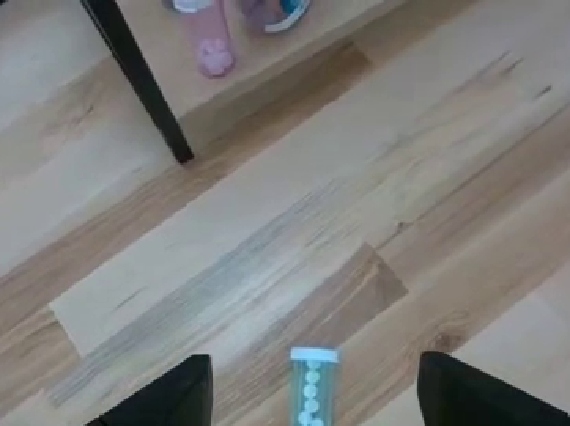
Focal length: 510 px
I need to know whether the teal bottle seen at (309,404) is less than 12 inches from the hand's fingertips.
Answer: yes
